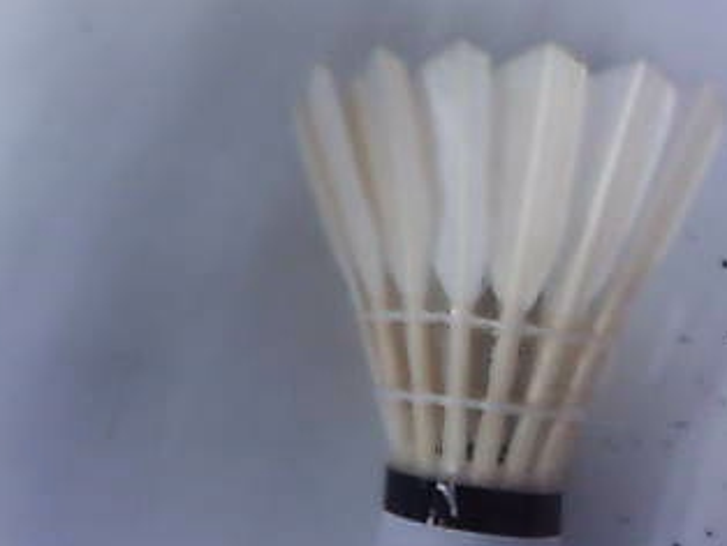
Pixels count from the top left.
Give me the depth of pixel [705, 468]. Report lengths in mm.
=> 179 mm
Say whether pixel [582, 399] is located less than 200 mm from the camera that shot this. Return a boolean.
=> True
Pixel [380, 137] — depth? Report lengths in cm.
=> 16.0 cm
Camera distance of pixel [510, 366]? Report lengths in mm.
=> 154 mm
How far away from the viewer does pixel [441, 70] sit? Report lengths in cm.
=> 15.3 cm
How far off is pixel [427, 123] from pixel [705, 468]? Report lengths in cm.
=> 7.3 cm
